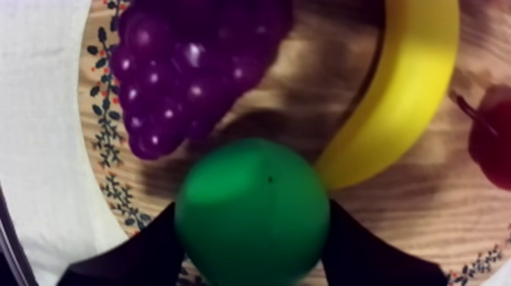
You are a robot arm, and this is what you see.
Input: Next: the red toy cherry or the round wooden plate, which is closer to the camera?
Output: the red toy cherry
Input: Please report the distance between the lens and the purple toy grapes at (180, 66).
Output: 0.10 meters
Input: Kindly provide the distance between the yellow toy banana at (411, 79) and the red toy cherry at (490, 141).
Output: 0.06 meters
